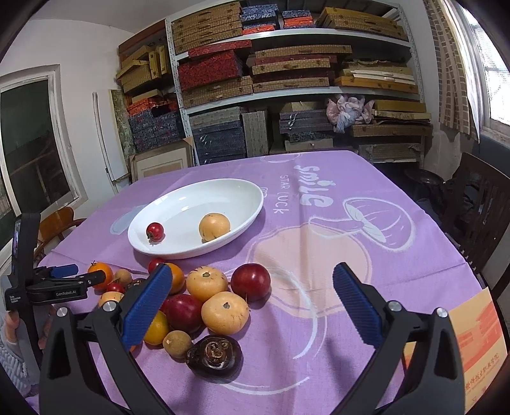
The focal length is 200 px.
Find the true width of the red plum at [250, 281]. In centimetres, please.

Best guess: 4.0 cm.

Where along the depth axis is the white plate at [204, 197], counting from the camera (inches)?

Maybe 17.0 in.

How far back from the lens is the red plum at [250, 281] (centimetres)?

Roughly 17.9 cm from the viewpoint.

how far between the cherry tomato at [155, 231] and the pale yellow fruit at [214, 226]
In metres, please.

It's about 0.114 m.

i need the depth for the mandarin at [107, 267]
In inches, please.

That's 9.1 in.

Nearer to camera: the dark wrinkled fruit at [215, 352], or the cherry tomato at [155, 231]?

Going with the dark wrinkled fruit.

